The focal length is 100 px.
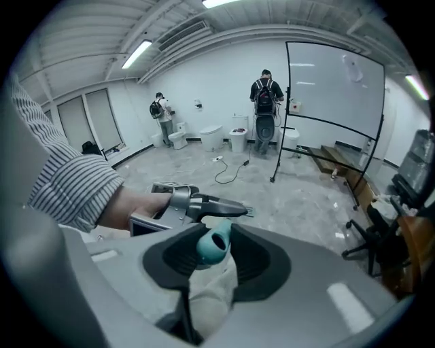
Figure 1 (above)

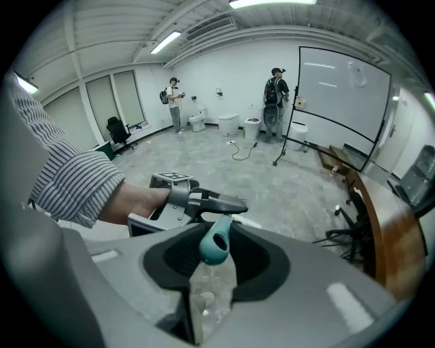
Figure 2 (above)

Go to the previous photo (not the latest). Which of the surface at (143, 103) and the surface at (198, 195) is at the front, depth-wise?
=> From the camera's viewpoint, the closer of the surface at (143, 103) and the surface at (198, 195) is the surface at (198, 195).
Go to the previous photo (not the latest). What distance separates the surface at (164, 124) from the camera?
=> From the lens, the surface at (164, 124) is about 2.64 metres away.
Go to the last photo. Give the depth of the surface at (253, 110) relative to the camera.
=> From where the picture was taken, the surface at (253, 110) is about 2.20 metres away.
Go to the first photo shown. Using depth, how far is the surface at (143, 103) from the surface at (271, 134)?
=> The distance separating the surface at (143, 103) and the surface at (271, 134) is roughly 4.36 metres.
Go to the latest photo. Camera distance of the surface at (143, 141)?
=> The camera sees the surface at (143, 141) at a depth of 3.00 metres.
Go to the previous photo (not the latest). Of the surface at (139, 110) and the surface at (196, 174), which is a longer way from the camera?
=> Ranking the surface at (139, 110) and the surface at (196, 174) by depth, the farther comes out as the surface at (139, 110).
